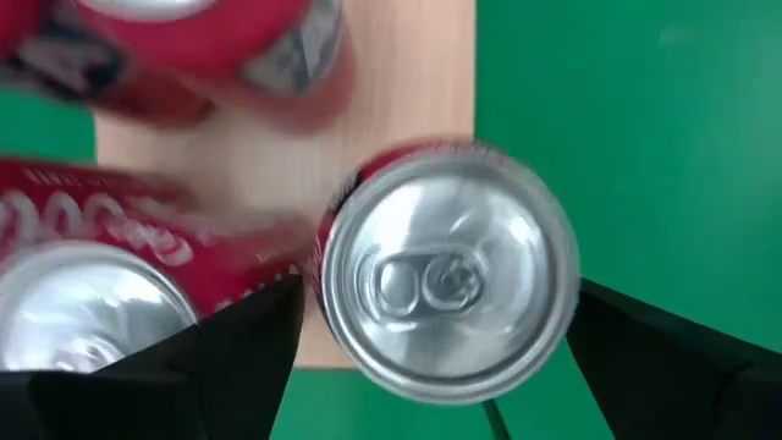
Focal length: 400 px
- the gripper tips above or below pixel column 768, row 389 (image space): Above.
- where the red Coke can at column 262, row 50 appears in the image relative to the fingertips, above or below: Above.
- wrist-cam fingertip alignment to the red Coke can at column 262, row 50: Left by 4.2 centimetres, up by 6.2 centimetres.
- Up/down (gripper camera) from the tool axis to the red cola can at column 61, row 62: Up.
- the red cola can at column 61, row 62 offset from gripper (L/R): Left by 11.2 centimetres.
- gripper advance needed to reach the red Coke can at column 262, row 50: 0.6 centimetres.
